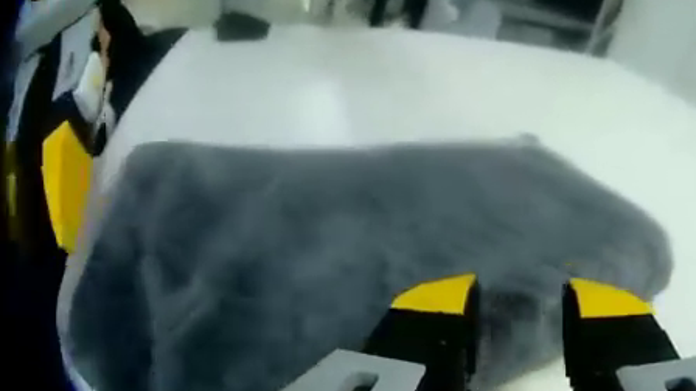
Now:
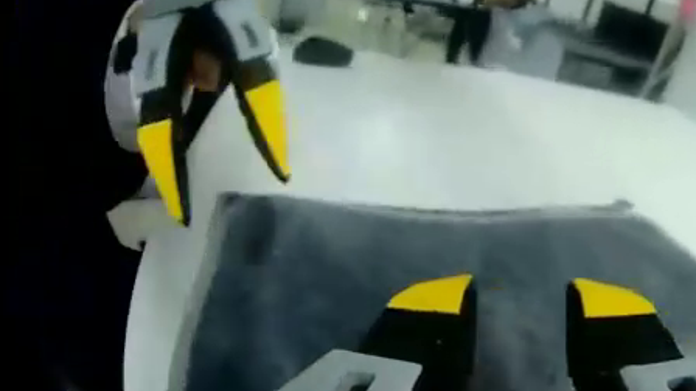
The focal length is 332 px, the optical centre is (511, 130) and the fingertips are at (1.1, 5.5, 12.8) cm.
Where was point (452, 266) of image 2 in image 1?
[337, 199]
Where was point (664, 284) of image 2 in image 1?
[560, 213]
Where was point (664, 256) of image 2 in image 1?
[561, 184]
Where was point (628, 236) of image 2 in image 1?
[520, 165]
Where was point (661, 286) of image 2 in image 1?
[557, 215]
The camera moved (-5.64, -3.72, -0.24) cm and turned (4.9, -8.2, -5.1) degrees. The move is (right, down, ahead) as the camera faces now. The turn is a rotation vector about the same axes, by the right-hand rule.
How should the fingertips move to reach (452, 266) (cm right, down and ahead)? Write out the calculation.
Same point in image 1: (337, 199)
Lens distortion: too large to triangulate
Estimated depth ≈ 19.1 cm
Right of the camera ≈ -3.6 cm
Down from the camera ≈ 8.4 cm
Offset = (right, down, depth) - fingertips = (-3.6, 8.4, 19.1) - (1.1, 5.5, 12.8) = (-4.7, 2.9, 6.3) cm
Is that point where the fingertips would close? no
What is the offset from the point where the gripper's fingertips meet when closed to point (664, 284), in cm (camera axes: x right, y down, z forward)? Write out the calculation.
Same point in image 1: (560, 213)
Lens distortion: too large to triangulate
Estimated depth ≈ 20.6 cm
Right of the camera ≈ 11.3 cm
Down from the camera ≈ 11.4 cm
Offset = (right, down, depth) - fingertips = (11.3, 11.4, 20.6) - (1.1, 5.5, 12.8) = (10.2, 5.9, 7.8) cm
Is that point where the fingertips would close? no
